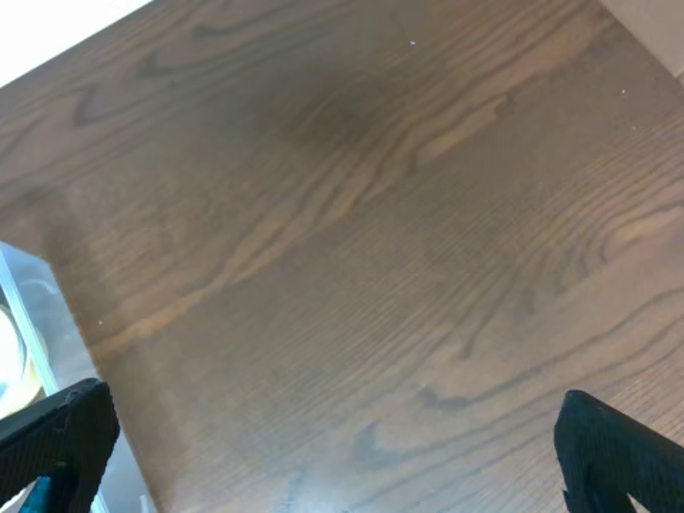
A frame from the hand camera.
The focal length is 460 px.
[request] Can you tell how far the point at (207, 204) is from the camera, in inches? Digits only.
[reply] 18.6
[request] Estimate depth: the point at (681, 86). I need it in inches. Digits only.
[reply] 19.0
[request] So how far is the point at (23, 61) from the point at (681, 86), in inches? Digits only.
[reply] 28.1
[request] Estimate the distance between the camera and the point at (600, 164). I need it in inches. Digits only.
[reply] 18.4
